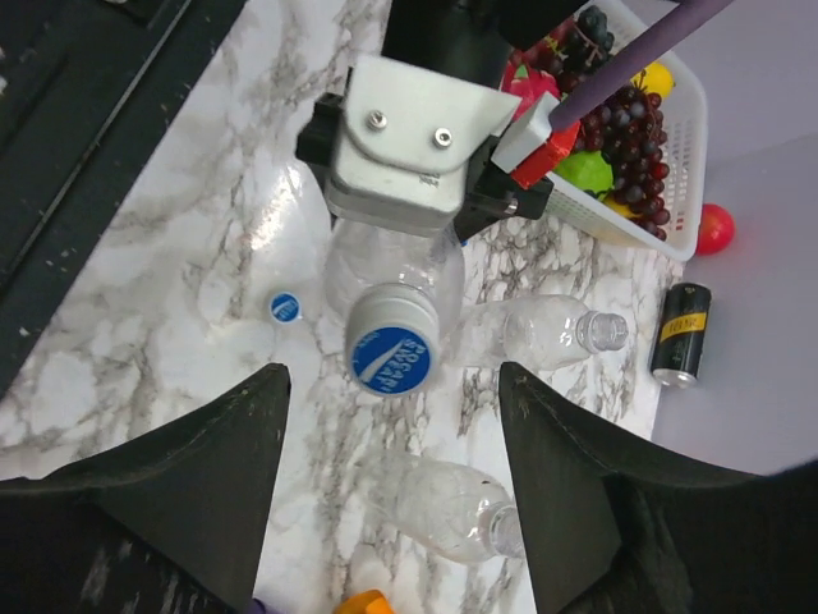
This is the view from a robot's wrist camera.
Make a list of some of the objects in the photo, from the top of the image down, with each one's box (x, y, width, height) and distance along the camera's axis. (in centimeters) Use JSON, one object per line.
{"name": "white plastic basket", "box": [547, 0, 160, 262], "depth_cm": 66.9}
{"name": "dark grape bunch", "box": [518, 6, 97, 87], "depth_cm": 53.8}
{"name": "yellow lemon", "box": [631, 61, 44, 37], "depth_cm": 60.2}
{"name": "dark grape bunch", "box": [574, 84, 97, 156], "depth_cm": 56.2}
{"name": "orange plastic object", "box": [510, 122, 70, 67], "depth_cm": 13.4}
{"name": "red tomato", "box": [697, 203, 38, 52], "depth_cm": 72.8}
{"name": "black soda can", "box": [651, 283, 61, 105], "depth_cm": 70.0}
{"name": "blue bottle cap", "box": [345, 284, 93, 113], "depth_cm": 14.9}
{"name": "blue bottle cap", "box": [268, 292, 34, 32], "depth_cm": 43.2}

